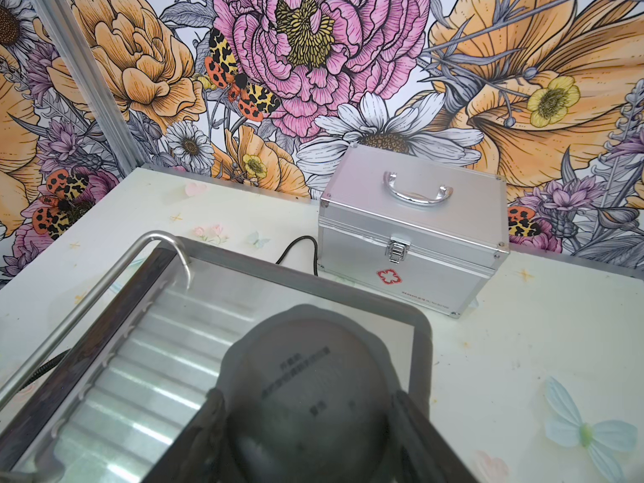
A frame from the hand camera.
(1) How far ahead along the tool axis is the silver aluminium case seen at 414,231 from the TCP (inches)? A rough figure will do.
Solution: 12 inches
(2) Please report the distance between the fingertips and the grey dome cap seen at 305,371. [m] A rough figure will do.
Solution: 0.01 metres
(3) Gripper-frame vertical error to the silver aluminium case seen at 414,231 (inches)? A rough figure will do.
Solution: down by 3 inches
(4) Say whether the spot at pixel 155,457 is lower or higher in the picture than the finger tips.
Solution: lower
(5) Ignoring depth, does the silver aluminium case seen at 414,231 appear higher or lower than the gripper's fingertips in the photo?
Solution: higher
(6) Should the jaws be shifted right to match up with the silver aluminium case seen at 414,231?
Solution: yes
